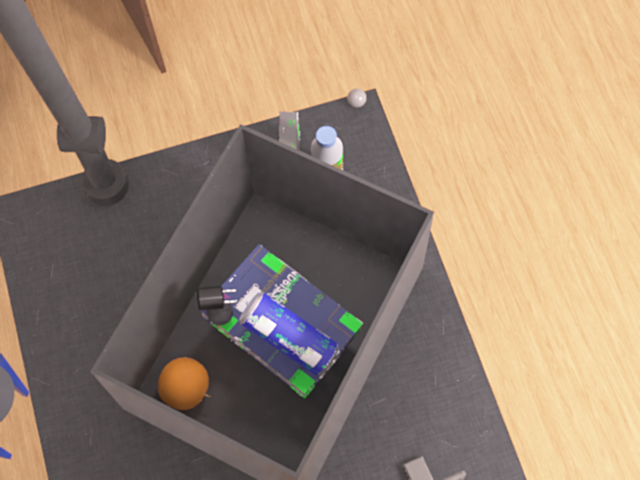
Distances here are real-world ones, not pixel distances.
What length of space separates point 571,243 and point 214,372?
47.98 inches

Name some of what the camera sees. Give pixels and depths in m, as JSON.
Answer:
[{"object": "charger", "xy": [212, 298], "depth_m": 1.417}]

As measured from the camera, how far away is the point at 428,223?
139.7 centimetres

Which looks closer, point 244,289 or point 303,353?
point 303,353

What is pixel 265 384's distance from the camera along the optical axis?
5.051 ft

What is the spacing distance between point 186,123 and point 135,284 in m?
1.081

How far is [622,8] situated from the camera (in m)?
2.727

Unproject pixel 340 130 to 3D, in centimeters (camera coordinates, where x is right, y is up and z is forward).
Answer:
(3.4, 17.9, 169.9)

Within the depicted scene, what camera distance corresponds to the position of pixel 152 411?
138.5 centimetres

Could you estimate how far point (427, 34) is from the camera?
2.707 meters

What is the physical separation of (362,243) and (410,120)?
105.2 centimetres

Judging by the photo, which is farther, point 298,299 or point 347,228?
point 347,228

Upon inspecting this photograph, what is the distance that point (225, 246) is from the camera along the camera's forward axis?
1623 millimetres

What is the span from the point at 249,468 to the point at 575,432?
44.06 inches

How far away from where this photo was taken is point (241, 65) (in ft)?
8.800

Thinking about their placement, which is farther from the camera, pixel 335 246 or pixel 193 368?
pixel 335 246

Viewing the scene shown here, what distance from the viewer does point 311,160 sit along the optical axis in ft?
4.711

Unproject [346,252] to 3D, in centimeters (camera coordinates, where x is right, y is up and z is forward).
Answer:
(4.1, -1.9, 161.6)
